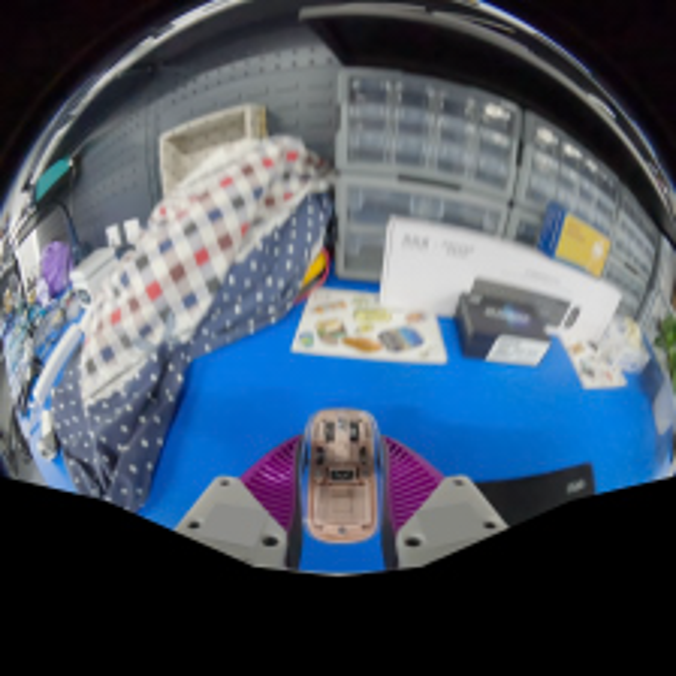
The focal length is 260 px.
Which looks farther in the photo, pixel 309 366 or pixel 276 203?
pixel 276 203

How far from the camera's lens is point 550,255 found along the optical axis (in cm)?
30.5

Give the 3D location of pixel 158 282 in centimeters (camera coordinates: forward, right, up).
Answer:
(25.2, -21.2, 6.5)

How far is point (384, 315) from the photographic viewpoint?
1.350 feet

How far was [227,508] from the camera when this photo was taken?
2.89 inches

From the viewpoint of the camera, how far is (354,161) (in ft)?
1.104

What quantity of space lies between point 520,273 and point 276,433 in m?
0.414

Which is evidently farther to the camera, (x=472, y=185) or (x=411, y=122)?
(x=472, y=185)

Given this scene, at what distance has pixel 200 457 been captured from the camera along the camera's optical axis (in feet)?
0.769

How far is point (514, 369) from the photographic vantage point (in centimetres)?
33.0

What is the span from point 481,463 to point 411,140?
43.7cm

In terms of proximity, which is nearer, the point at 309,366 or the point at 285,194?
the point at 309,366

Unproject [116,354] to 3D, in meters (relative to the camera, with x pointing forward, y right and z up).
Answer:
(0.250, -0.291, -0.023)

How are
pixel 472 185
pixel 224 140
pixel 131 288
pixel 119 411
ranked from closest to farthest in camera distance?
1. pixel 119 411
2. pixel 131 288
3. pixel 472 185
4. pixel 224 140

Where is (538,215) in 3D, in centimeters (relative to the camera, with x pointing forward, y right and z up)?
(31.4, 34.3, 20.8)

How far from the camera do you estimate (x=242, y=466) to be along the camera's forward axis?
23.3cm

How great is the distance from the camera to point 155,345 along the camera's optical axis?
27.6cm

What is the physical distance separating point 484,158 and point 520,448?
410 millimetres

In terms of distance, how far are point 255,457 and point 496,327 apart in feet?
1.120

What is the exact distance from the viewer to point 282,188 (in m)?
0.393

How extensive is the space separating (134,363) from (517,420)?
501mm

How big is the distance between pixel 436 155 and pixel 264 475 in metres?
0.432

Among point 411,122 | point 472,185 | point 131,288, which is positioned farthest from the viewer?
point 472,185
